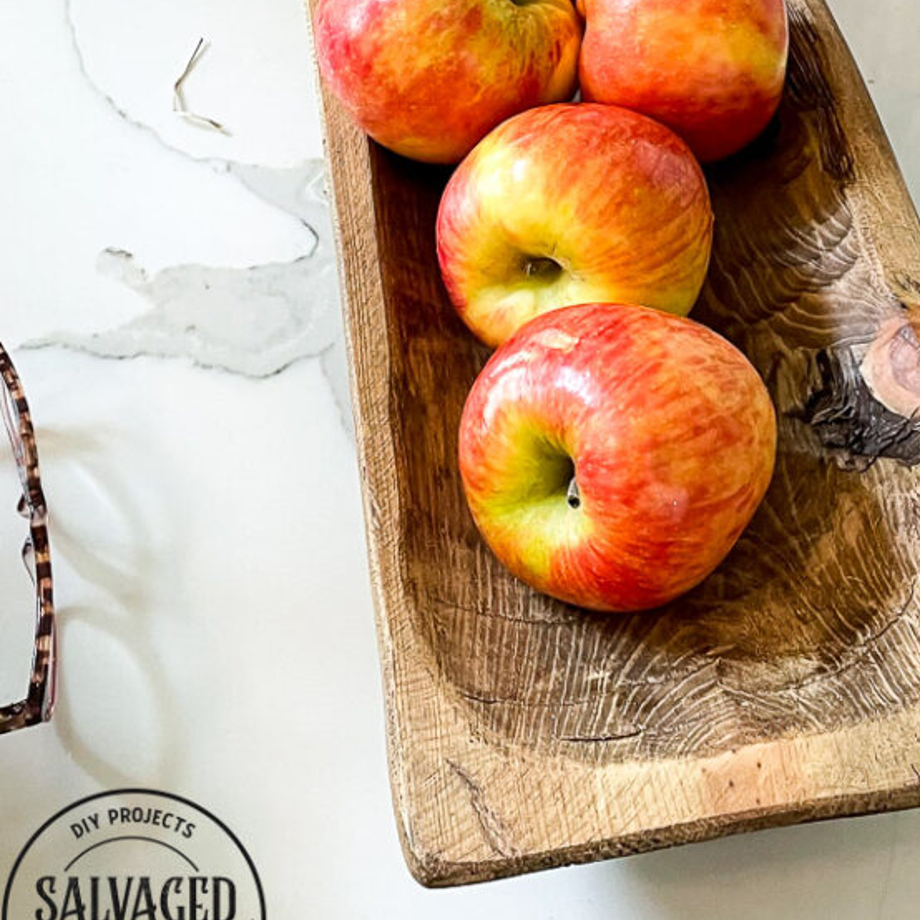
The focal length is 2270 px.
### Jaw opening for the red apple at pixel (615, 455)? Report lengths in mm.
Looks like 81 millimetres.

### What's the depth to the wooden dough bowl? Report lengths in mm.
654 millimetres.

### What distance separates the red apple at pixel (615, 455) from the camera? Report lengths in mm.
595 millimetres.

### The red apple at pixel (615, 455) to the wooden dough bowl at pixel (849, 371), how far? Report lengths in mm.
Approximately 91 millimetres.

